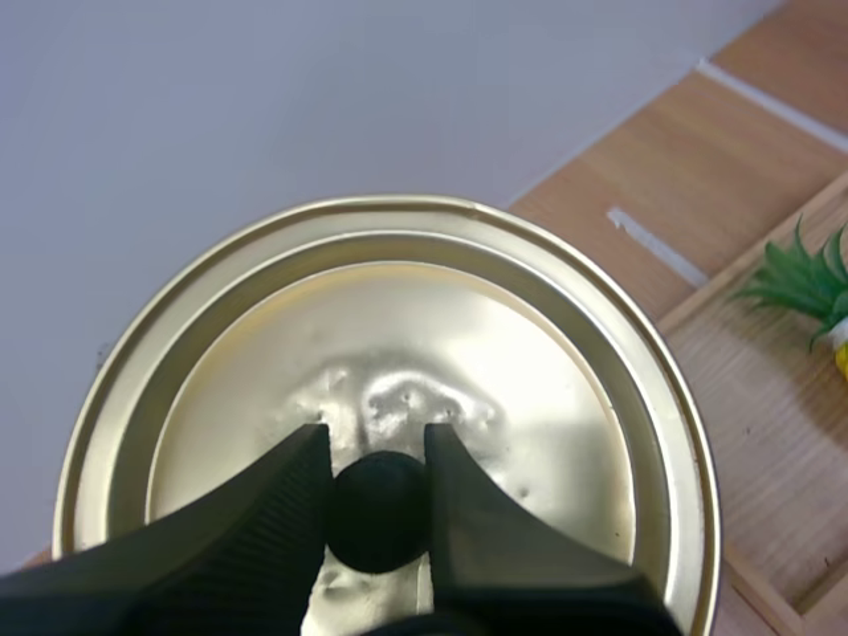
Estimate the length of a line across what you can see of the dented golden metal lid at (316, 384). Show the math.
True size: about 16.6 cm
Edge pixels: (109, 359), (702, 431)
Size in the image = sqrt((702 - 109)^2 + (431 - 359)^2) = 597 px
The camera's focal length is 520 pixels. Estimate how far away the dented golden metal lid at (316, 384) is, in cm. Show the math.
Distance = focal length * true size / size in the image = 520 * 16.6 / 597 = 14.5 cm
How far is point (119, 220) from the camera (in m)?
0.275
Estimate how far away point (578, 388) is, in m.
0.155
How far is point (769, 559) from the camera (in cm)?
27.1
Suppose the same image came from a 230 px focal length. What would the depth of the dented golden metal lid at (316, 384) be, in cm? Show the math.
Distance = focal length * true size / size in the image = 230 * 16.6 / 597 = 6.4 cm
